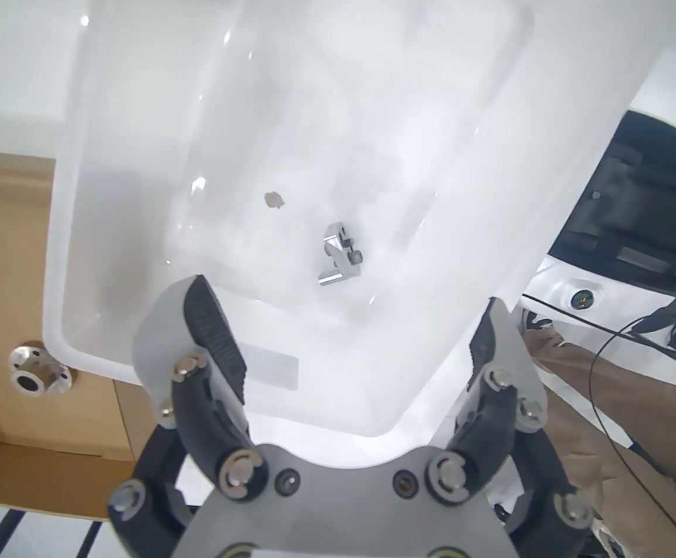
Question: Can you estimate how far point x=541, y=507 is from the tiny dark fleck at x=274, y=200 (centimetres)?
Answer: 20.5cm.

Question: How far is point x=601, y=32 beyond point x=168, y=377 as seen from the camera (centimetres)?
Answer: 9.7cm.

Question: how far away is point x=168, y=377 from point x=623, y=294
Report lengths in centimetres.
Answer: 83.1cm.

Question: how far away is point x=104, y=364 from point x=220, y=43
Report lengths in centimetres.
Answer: 19.0cm.

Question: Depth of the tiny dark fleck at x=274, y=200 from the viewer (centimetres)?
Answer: 20.5cm.

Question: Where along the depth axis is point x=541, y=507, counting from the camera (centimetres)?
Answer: 6.1cm.

